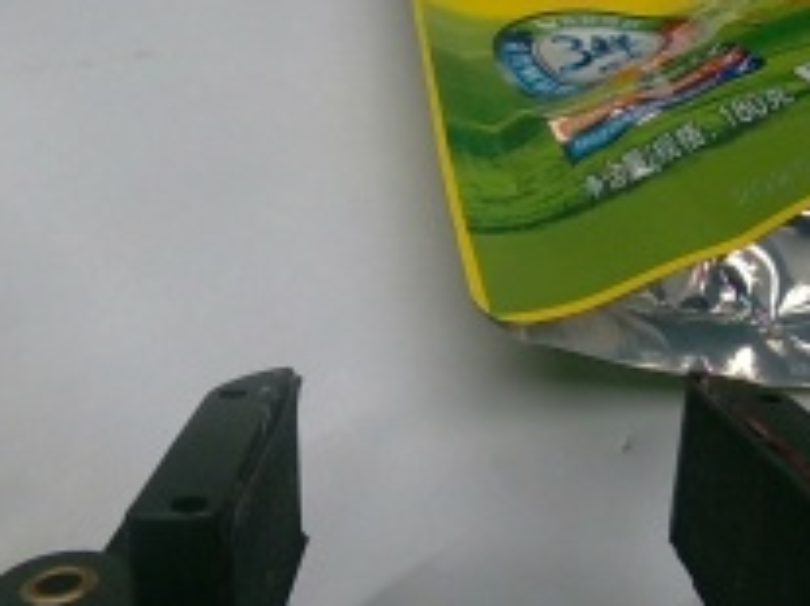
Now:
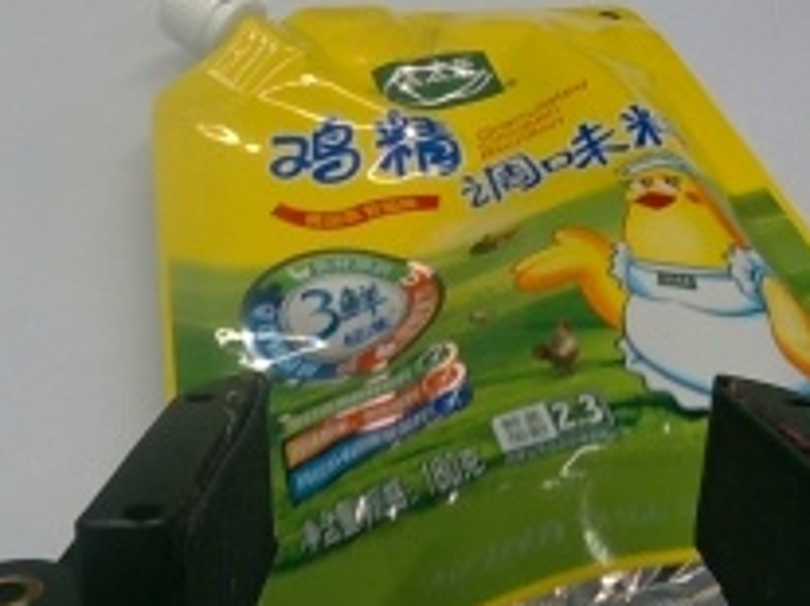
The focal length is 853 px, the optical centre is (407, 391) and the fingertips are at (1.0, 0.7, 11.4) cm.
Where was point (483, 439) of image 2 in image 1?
[787, 81]
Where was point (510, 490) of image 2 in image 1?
out of view
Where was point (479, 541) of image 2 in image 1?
[798, 150]
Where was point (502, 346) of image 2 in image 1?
[789, 31]
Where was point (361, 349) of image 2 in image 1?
[621, 70]
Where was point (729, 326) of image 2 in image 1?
out of view
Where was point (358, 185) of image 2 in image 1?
out of view
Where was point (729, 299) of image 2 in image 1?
out of view
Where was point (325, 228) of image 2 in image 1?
out of view
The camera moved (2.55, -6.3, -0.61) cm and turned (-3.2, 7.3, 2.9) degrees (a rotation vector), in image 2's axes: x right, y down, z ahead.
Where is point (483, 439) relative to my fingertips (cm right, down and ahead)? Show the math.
Same point in image 1: (787, 81)
Lens distortion: small
With the camera's turn undone = (787, 81) rotated by (3.2, -7.3, -2.9) degrees = (653, 26)
Parallax in y = 26 - 439 = -413 px
Pixels from centre = 26 - 391 = -365 px
Depth = (focal length * move down - pixels from centre * move ahead) / parallax = (853 * (-6.3) - (-365) * (-0.61)) / (-413) = (-5373.9 - 222.65) / (-413) = -5596.55 / (-413) = 13.6 cm
Right of the camera = (x - centre x) * depth / focal length = (483 - 407) * 13.6 / 853 = 1.2 cm
Down from the camera = (y - centre y) * depth / focal length = (439 - 391) * 13.6 / 853 = 0.8 cm
From the fingertips = (right, down, depth) - fingertips = (1.2, 0.8, 13.6) - (1.0, 0.7, 11.4) = (0.2, 0.1, 2.2) cm
Between the fingers? no
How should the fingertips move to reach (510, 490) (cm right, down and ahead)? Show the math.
Same point in image 1: out of view, so can't triangulate
Depth by eye: about 12.7 cm
Right of the camera = (x - centre x) * depth / focal length = (510 - 407) * 12.7 / 853 = 1.5 cm
Down from the camera = (y - centre y) * depth / focal length = (490 - 391) * 12.7 / 853 = 1.5 cm
From the fingertips = (right, down, depth) - fingertips = (1.5, 1.5, 12.7) - (1.0, 0.7, 11.4) = (0.5, 0.8, 1.3) cm
Between the fingers? maybe
